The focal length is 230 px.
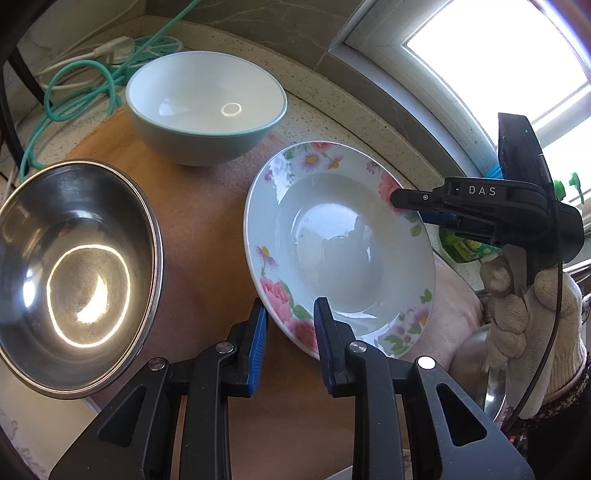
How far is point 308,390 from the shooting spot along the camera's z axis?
0.447ft

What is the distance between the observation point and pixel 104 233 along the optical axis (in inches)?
3.63

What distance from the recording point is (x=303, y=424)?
12.7 centimetres

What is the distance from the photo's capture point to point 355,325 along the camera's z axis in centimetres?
15.6

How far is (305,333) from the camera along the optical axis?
0.118 m

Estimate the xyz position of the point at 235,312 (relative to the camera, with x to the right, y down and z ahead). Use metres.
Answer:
(-0.035, 0.042, 0.135)

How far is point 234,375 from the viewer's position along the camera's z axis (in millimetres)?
67

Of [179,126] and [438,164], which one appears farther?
[438,164]

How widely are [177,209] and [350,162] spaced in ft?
0.481

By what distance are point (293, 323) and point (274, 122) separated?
0.114 meters

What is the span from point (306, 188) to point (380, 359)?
0.135 m

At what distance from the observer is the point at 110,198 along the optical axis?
8.5 centimetres

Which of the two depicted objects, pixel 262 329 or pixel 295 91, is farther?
pixel 295 91

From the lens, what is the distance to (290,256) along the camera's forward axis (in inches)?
6.11

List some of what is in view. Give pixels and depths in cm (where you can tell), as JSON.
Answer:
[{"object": "light blue bowl", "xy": [205, 107], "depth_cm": 13.9}, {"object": "teal power strip", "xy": [155, 45]}, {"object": "steel bowl", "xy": [74, 272]}, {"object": "floral deep plate", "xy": [332, 240], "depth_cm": 17.8}, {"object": "window sill", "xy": [406, 92]}]

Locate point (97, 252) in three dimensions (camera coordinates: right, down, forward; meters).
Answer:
(-0.112, 0.004, 0.096)

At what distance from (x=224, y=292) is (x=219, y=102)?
0.139 m

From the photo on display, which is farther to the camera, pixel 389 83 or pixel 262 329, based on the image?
pixel 389 83
